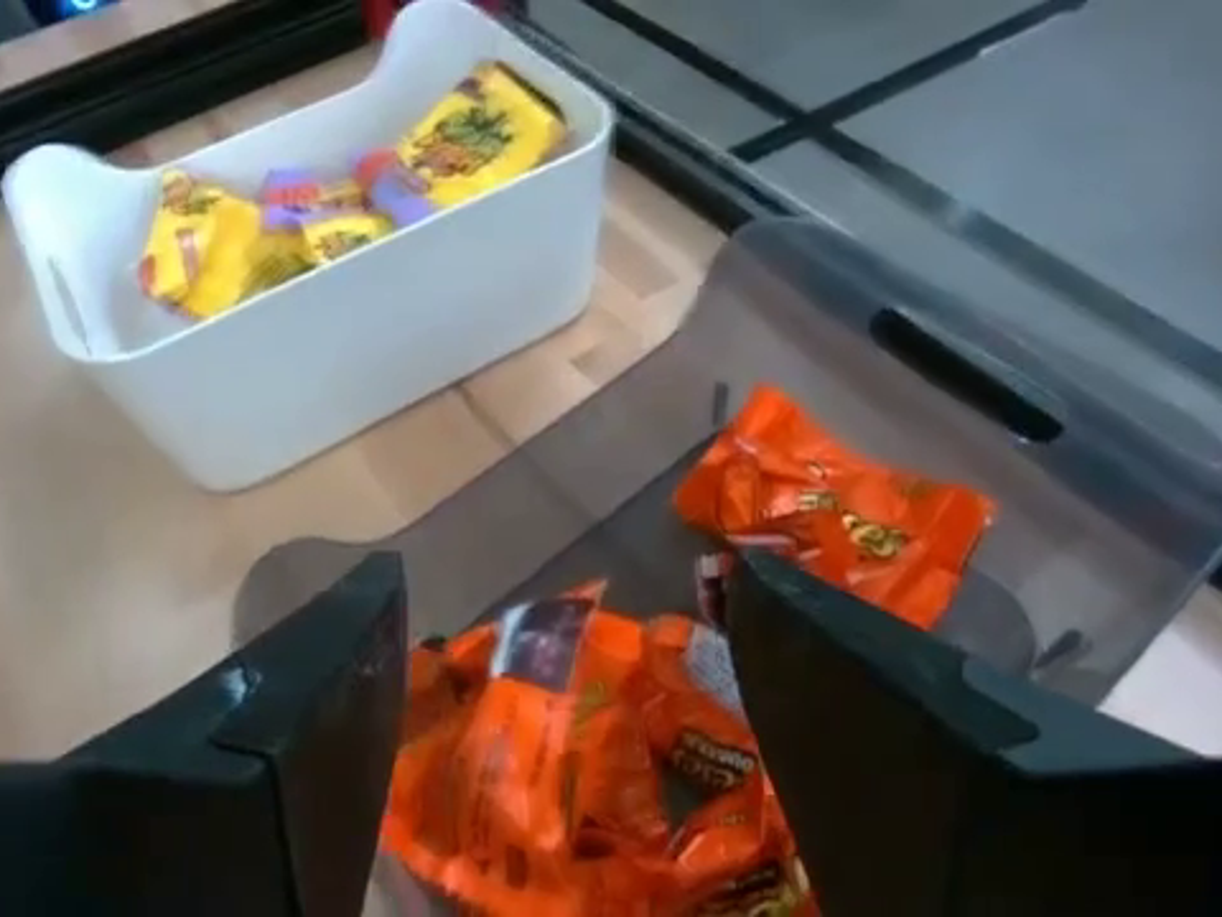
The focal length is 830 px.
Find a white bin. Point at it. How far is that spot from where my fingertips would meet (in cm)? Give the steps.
Where the fingertips would meet: at (590, 594), depth ≈ 10.9 cm
White bin: at (314, 284), depth ≈ 24.9 cm
Ahead = object depth − fingertip depth = 24.9 − 10.9 = 14.0 cm
Right of the fingertips ≈ -6.9 cm
Down from the fingertips ≈ -6.9 cm
Total distance = √(ahead² + right² + down²) = √(14.0² + (-6.9)² + (-6.9)²) = 17.1 cm
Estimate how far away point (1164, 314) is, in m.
1.373
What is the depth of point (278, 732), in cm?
6.0
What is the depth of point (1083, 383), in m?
0.203
